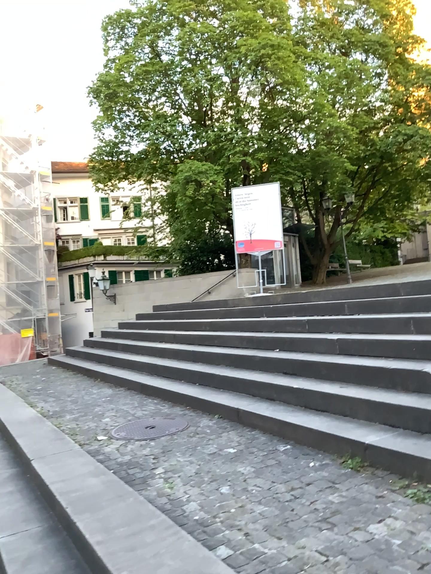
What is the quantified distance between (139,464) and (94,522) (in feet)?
2.56

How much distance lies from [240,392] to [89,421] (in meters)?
1.34

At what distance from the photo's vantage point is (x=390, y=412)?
2.96 meters

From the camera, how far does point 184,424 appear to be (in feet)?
12.8

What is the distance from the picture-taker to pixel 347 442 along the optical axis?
9.27 ft

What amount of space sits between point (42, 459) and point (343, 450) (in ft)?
6.67

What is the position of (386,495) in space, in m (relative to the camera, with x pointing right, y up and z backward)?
(0.81, -1.02, -2.27)

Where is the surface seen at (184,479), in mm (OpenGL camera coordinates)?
(-171, -1121, -2688)

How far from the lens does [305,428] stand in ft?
10.3

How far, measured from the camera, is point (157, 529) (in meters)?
2.11

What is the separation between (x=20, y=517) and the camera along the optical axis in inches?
106

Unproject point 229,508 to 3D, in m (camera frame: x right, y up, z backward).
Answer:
(0.07, -1.08, -2.26)

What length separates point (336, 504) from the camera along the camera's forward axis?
2.22m

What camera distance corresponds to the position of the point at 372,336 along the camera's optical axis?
13.2 ft

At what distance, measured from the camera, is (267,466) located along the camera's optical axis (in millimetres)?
2799
